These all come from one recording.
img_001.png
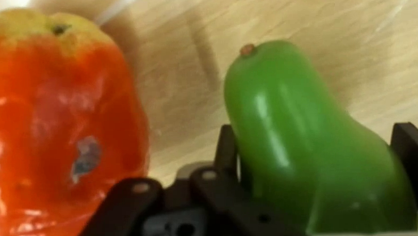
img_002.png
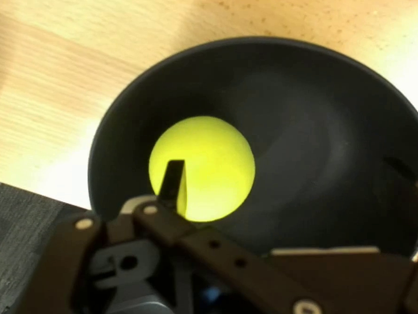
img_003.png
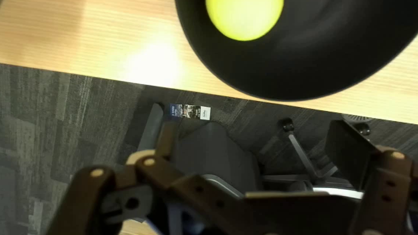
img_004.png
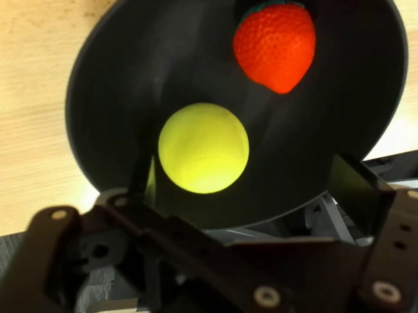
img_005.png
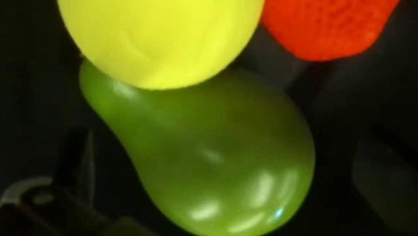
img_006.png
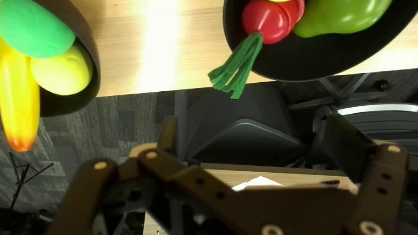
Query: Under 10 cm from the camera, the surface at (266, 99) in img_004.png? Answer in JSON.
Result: {"value": false}
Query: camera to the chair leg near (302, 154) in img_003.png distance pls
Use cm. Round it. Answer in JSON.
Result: {"value_cm": 142}
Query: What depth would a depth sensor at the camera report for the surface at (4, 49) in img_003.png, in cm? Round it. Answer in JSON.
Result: {"value_cm": 30}
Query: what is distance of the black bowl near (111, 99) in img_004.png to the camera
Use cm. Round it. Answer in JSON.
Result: {"value_cm": 18}
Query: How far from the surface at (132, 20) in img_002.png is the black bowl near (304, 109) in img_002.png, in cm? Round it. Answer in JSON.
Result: {"value_cm": 11}
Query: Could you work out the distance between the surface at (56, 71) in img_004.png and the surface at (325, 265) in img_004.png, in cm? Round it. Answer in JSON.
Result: {"value_cm": 18}
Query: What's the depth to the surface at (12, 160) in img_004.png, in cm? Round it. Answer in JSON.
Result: {"value_cm": 23}
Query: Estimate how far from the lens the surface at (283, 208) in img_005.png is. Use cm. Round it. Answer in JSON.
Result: {"value_cm": 16}
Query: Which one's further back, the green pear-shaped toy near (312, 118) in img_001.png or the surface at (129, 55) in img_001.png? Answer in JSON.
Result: {"value": "surface at (129, 55) in img_001.png"}
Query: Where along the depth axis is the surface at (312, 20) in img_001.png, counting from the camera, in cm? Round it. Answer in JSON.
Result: {"value_cm": 15}
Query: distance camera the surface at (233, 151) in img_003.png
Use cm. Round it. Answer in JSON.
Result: {"value_cm": 143}
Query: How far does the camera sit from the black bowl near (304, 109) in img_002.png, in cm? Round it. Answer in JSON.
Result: {"value_cm": 20}
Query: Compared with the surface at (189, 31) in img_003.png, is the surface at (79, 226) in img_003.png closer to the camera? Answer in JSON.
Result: {"value": true}
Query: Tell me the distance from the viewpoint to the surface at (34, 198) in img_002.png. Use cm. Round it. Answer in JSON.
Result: {"value_cm": 149}
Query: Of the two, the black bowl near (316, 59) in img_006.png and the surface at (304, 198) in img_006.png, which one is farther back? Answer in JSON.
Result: {"value": "black bowl near (316, 59) in img_006.png"}
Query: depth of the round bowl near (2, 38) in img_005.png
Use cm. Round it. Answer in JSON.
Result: {"value_cm": 13}
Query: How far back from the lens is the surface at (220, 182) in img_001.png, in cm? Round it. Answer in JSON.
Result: {"value_cm": 11}
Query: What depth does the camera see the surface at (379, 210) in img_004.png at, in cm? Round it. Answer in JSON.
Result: {"value_cm": 12}
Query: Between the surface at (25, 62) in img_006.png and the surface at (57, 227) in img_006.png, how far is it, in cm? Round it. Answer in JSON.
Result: {"value_cm": 27}
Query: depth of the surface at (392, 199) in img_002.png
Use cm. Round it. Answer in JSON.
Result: {"value_cm": 14}
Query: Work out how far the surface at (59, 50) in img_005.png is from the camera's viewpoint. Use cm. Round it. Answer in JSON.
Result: {"value_cm": 17}
